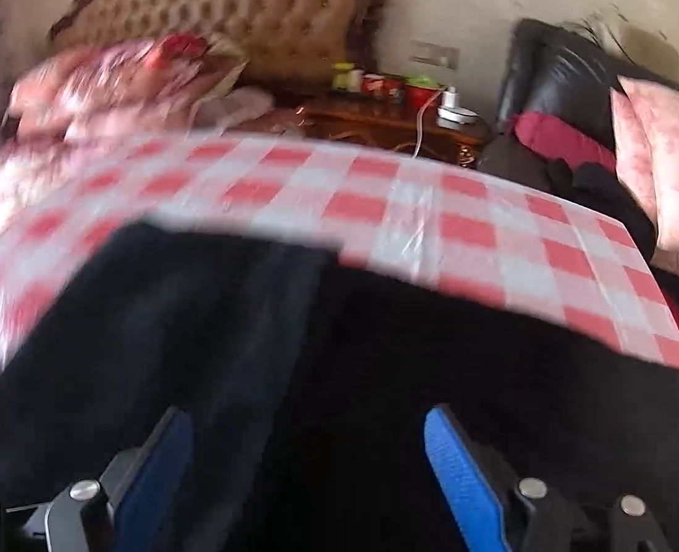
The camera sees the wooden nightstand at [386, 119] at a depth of 1.068 m.
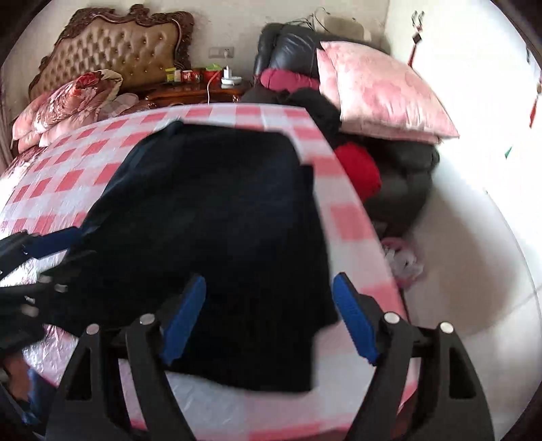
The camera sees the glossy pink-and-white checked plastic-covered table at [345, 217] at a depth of 0.239 m.
